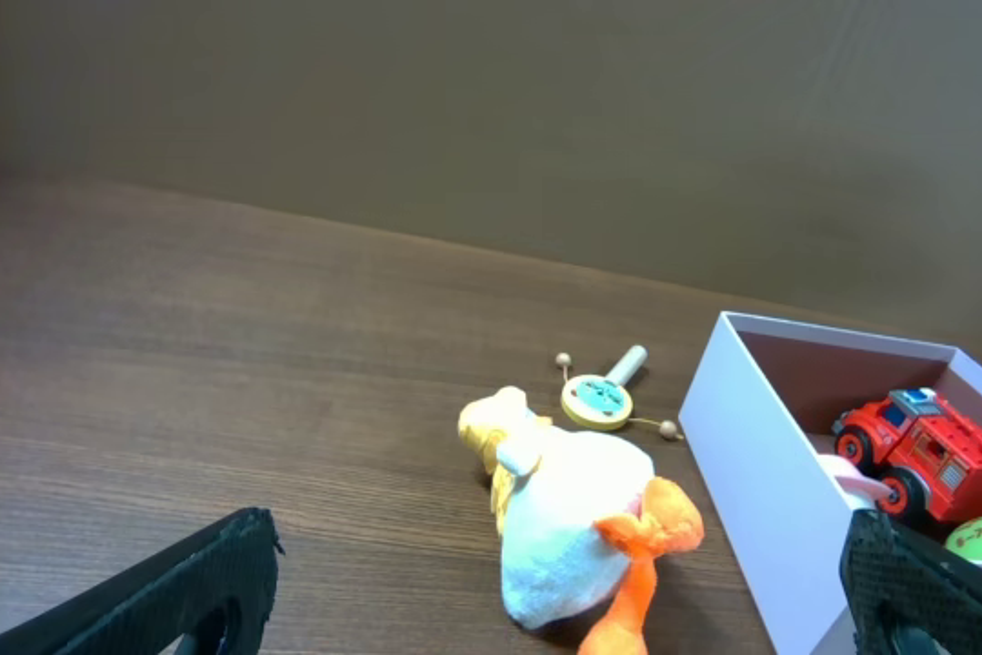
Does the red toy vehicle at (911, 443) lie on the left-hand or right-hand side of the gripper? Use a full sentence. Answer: To line up with the red toy vehicle at (911, 443), the gripper must shift right.
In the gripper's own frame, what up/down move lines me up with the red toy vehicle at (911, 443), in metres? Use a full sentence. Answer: The gripper's vertical error to the red toy vehicle at (911, 443), expressed in its own frame, is 0.160 meters down.
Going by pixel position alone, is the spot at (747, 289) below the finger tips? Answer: No.
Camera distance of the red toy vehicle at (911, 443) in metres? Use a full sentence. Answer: The z-distance from the camera to the red toy vehicle at (911, 443) is 0.377 meters.
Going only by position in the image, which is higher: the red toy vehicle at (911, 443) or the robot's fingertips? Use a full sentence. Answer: In the image, the red toy vehicle at (911, 443) appears higher than the robot's fingertips.
